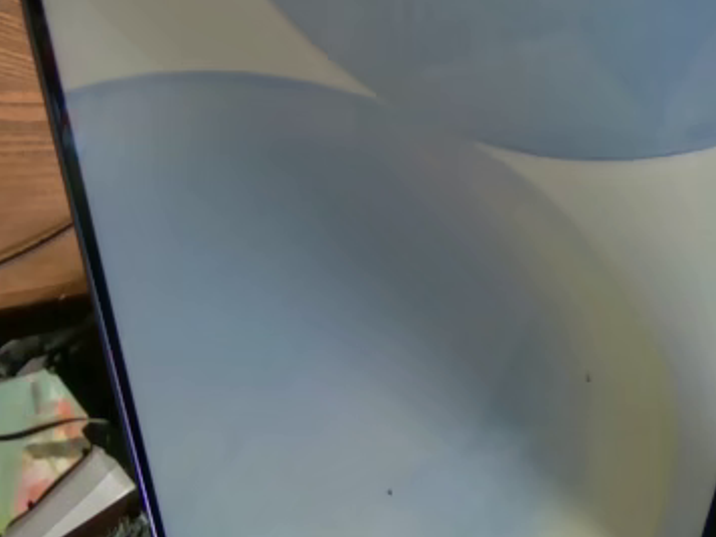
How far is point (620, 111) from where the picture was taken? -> 6.0 cm
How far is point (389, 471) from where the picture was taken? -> 8.1 cm
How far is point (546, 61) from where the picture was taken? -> 5.9 cm
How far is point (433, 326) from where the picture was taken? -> 7.3 cm
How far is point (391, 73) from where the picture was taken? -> 6.2 cm
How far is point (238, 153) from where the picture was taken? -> 6.8 cm
